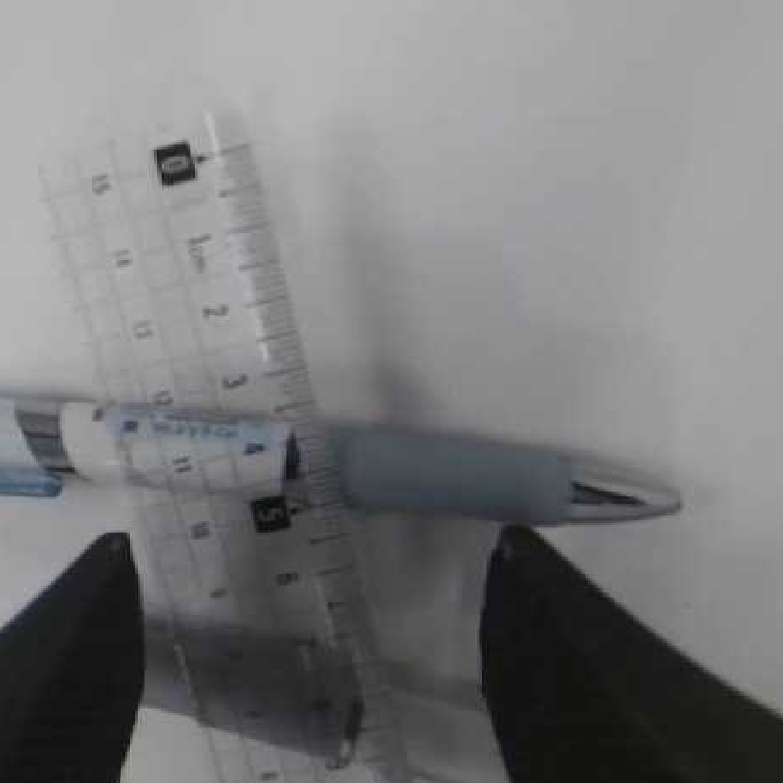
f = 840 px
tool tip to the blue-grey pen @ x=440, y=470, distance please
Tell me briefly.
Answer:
The gap from the gripper tips to the blue-grey pen @ x=440, y=470 is around 2.3 centimetres.
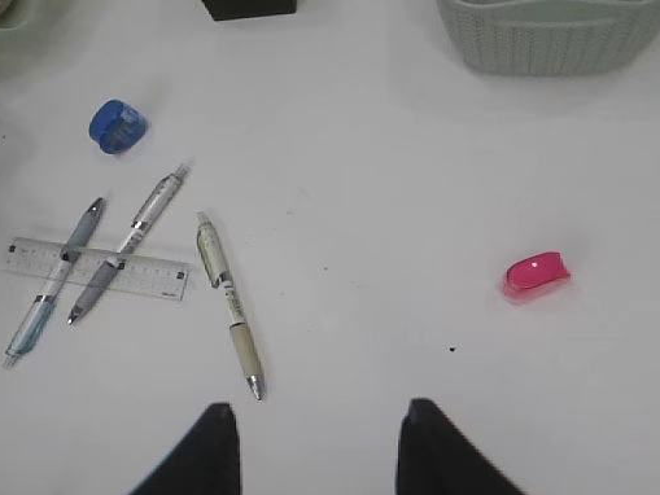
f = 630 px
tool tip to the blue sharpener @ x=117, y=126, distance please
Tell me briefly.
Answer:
The gap from the gripper tips to the blue sharpener @ x=117, y=126 is around 42.7 centimetres.
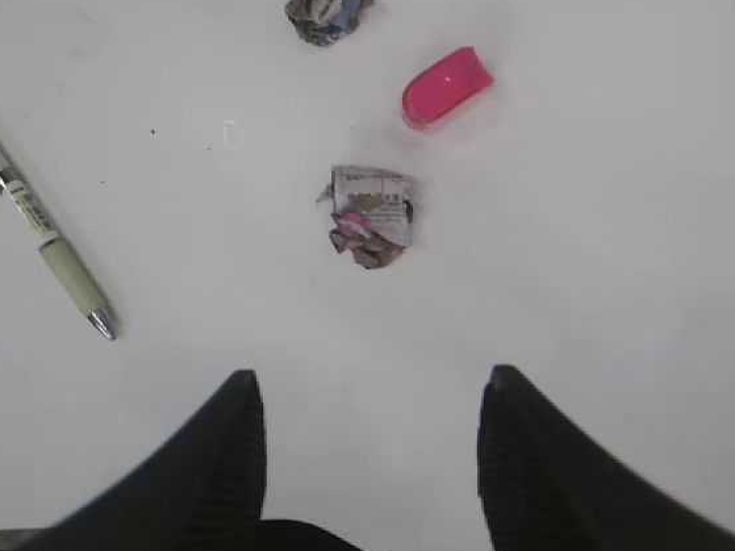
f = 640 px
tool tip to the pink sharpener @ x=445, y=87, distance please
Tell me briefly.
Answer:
The gap from the gripper tips to the pink sharpener @ x=445, y=87 is around 16.5 centimetres.
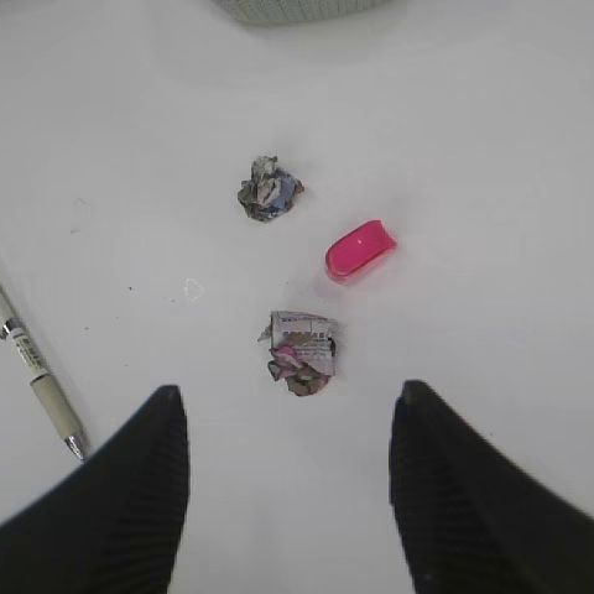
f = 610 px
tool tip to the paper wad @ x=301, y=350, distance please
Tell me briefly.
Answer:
The gap from the gripper tips to the paper wad @ x=301, y=350 is around 19.4 centimetres.
